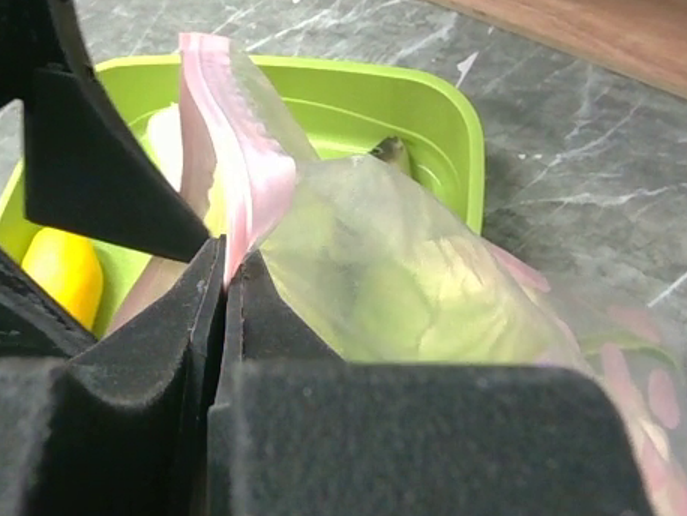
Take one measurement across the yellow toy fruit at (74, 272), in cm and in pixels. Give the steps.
True size ≈ 7.4 cm
Edges: (34, 235), (101, 297)
Size in the image = √((101 − 34)² + (297 − 235)²) = 91 px
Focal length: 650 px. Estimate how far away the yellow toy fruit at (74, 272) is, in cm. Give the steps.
Depth = focal length × true size ÷ size in the image = 650 × 7.4 ÷ 91 = 52.9 cm
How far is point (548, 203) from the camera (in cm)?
44.1
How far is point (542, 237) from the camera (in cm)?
43.3
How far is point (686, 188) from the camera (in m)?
0.414
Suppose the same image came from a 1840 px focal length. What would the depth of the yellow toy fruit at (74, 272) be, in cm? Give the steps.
Depth = focal length × true size ÷ size in the image = 1840 × 7.4 ÷ 91 = 149.6 cm
